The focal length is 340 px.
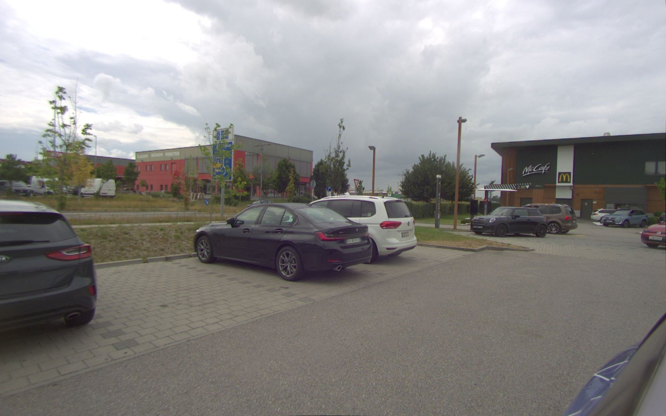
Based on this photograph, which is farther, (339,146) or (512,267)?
(339,146)

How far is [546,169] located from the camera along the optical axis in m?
43.1

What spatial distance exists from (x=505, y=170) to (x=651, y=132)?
14533 millimetres

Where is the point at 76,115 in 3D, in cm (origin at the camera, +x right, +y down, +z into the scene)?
(-796, -269, 1089)

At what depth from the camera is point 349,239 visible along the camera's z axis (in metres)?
6.61

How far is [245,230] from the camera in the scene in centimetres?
744

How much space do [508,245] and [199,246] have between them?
9780mm

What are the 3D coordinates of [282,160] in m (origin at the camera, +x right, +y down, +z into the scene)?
(-8.12, -7.41, 60.53)

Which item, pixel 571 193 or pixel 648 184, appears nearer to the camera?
pixel 648 184

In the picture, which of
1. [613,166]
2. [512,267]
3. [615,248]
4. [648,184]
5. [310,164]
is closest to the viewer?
[512,267]

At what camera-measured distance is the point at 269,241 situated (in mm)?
6807

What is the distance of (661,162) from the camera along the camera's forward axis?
37.6 meters

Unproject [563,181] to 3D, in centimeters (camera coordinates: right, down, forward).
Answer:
(2791, -258, 4095)

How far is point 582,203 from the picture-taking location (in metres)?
41.3

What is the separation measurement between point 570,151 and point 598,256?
128ft

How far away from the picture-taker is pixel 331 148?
21.5m

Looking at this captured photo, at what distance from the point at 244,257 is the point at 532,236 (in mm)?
14571

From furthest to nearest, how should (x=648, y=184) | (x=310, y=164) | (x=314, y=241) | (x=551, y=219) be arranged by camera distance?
(x=310, y=164) > (x=648, y=184) > (x=551, y=219) > (x=314, y=241)

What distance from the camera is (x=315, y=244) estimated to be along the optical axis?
6166 mm

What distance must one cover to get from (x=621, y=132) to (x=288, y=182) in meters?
44.9

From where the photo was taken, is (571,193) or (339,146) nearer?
(339,146)

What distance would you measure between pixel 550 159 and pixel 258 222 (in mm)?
46643

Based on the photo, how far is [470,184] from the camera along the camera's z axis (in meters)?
42.9
